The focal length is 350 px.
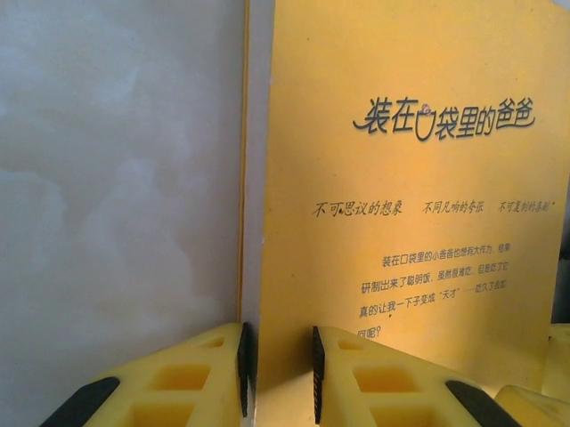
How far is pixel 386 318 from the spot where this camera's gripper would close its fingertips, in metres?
0.030

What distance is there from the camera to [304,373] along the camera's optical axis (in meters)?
0.089

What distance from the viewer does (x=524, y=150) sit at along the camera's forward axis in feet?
0.371

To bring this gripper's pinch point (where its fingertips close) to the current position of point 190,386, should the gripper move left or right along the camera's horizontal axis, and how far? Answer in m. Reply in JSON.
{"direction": "left", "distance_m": 0.019}

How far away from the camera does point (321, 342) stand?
0.080 metres

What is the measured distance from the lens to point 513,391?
0.385 feet

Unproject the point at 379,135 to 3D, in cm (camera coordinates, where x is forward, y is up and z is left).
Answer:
(8.7, 2.0, -2.5)

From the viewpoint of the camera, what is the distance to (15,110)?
0.214 feet

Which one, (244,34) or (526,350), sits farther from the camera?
(526,350)

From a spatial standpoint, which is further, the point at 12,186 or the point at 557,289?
the point at 557,289

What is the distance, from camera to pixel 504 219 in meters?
0.114

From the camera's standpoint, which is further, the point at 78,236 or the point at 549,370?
the point at 549,370

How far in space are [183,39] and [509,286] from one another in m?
0.128

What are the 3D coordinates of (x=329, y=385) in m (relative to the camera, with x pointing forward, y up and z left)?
(0.068, -0.033, -0.010)

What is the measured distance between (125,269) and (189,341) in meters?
0.022

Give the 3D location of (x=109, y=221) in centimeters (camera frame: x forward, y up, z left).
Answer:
(7.6, -0.1, 3.7)

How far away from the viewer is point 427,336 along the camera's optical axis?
10.6 centimetres

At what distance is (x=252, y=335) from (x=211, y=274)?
0.018m

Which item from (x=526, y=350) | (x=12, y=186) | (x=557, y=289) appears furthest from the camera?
(x=557, y=289)

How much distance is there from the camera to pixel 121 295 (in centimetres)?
8.0

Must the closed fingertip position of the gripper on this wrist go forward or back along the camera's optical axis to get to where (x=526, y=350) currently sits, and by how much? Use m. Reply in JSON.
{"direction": "forward", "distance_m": 0.038}

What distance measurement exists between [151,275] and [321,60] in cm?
6.2

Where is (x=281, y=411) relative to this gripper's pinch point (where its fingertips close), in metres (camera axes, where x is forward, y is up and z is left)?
(-0.006, -0.015, 0.000)

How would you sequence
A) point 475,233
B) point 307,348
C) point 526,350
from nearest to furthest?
point 307,348 < point 475,233 < point 526,350

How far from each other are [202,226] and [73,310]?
0.033 metres

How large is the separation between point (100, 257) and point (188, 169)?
28 millimetres

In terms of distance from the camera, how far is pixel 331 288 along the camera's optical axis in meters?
0.087
